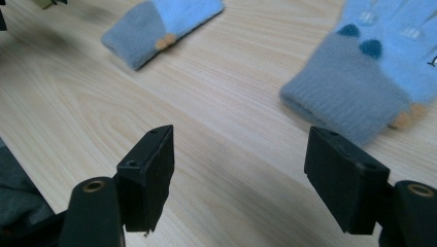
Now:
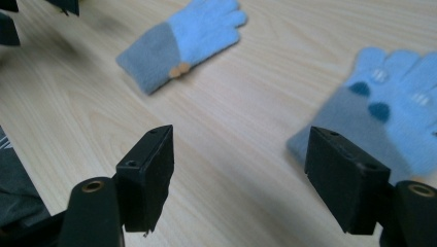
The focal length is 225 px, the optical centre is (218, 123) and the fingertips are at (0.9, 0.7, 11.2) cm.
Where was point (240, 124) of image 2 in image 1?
[231, 84]
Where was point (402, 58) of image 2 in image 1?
[389, 1]
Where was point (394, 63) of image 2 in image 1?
[381, 6]
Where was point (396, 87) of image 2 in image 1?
[386, 27]
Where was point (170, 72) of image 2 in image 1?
[156, 44]
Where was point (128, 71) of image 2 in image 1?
[114, 49]
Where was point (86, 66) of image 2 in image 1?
[73, 54]
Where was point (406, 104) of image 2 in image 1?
[398, 40]
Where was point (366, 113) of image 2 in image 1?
[357, 53]
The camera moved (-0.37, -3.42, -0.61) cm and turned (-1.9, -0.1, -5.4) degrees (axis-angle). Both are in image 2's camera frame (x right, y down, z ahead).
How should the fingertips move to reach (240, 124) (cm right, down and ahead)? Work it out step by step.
Same point in image 1: (231, 84)
Lens distortion: small
Without the rotation = (231, 84) rotated by (1.9, 0.1, 5.4) degrees = (235, 78)
Shift in y = 78 − 124 = -46 px
Pixels from centre = 78 − 123 = -45 px
Depth = (focal length × move down − pixels from centre × move ahead) / shift = (225 × (-3.42) − (-45) × (-0.61)) / (-46) = (-769.5 − 27.45) / (-46) = -796.95 / (-46) = 17.3 cm
Right of the camera = (x − centre x) × depth / focal length = (240 − 218) × 17.3 / 225 = 1.7 cm
Down from the camera = (y − centre y) × depth / focal length = (124 − 123) × 17.3 / 225 = 0.1 cm
Offset = (right, down, depth) − fingertips = (1.7, 0.1, 17.3) − (0.9, 0.7, 11.2) = (0.8, -0.6, 6.1) cm
Between the fingers? no
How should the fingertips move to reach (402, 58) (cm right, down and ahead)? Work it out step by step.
Same point in image 1: (389, 1)
Lens distortion: small
Without the rotation = (389, 1) rotated by (1.9, 0.1, 5.4) degrees = (404, 8)
Shift in y = 8 − 58 = -50 px
Pixels from centre = 8 − 123 = -115 px
Depth = (focal length × move down − pixels from centre × move ahead) / shift = (225 × (-3.42) − (-115) × (-0.61)) / (-50) = (-769.5 − 70.15) / (-50) = -839.65 / (-50) = 16.8 cm
Right of the camera ≈ 13.9 cm
Down from the camera ≈ -4.9 cm
Offset = (right, down, depth) − fingertips = (13.9, -4.9, 16.8) − (0.9, 0.7, 11.2) = (13.0, -5.6, 5.6) cm
Between the fingers? no
